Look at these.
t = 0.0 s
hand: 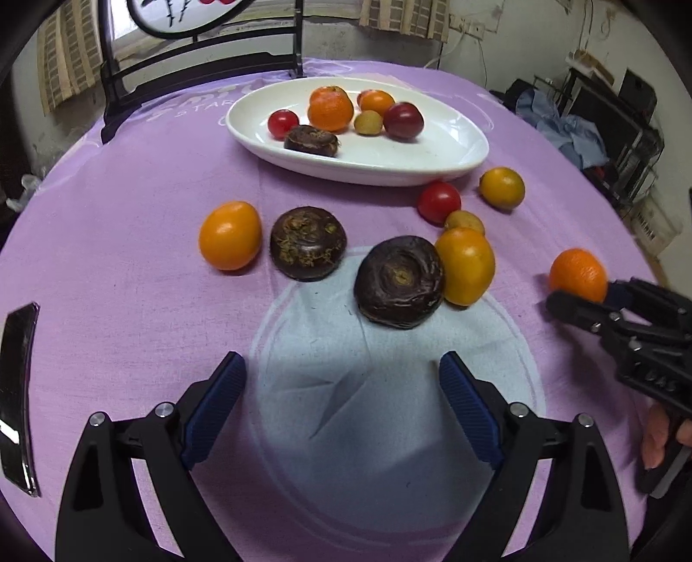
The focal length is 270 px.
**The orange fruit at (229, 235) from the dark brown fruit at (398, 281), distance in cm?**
approximately 8.5 cm

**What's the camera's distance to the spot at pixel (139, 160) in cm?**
approximately 20.4 cm

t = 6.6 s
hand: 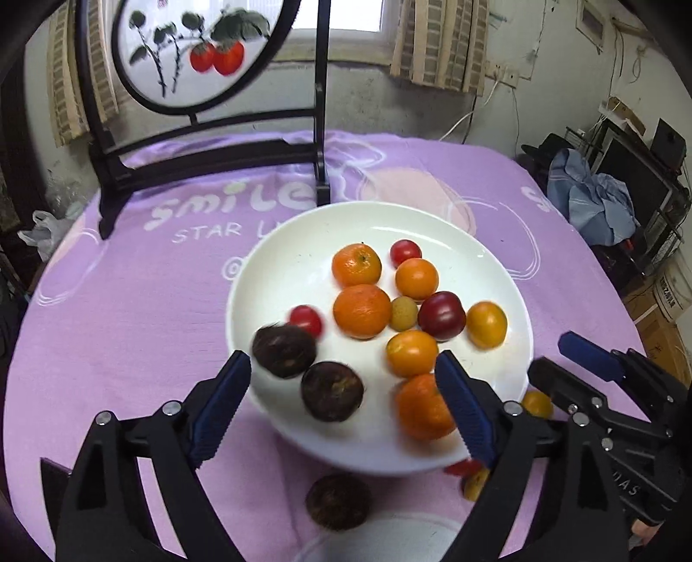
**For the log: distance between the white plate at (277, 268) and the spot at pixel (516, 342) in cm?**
approximately 22.4 cm

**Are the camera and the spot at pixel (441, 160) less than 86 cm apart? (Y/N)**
Y

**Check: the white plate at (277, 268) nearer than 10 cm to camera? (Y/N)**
N

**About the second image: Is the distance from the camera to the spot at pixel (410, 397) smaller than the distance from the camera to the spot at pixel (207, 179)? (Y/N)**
Y

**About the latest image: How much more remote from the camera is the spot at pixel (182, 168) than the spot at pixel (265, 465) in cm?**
approximately 16.6 cm

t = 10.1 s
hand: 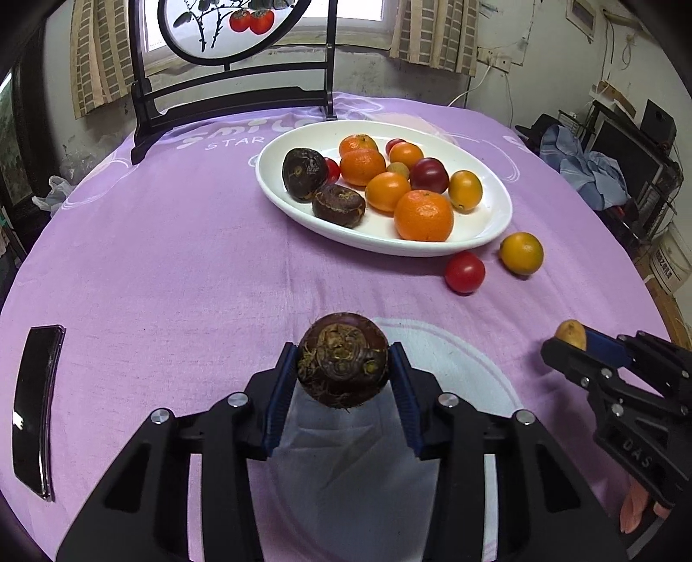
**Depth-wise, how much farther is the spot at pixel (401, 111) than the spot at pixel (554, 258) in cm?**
approximately 19.7 cm

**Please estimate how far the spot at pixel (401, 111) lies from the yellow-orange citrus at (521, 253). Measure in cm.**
approximately 37.8 cm

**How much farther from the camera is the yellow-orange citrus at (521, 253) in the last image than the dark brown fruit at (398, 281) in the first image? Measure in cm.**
6.8 cm

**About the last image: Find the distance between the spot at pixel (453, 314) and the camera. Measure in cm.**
approximately 17.2 cm

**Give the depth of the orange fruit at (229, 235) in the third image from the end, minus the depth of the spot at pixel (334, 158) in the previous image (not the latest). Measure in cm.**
-27.4 cm

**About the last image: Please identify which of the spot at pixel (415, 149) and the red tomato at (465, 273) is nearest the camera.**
the red tomato at (465, 273)

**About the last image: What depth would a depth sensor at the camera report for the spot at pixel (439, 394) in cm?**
approximately 8.3 cm

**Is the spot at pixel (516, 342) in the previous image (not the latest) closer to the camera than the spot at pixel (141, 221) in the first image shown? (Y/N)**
N

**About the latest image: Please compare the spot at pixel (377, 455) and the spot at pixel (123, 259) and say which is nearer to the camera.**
the spot at pixel (377, 455)

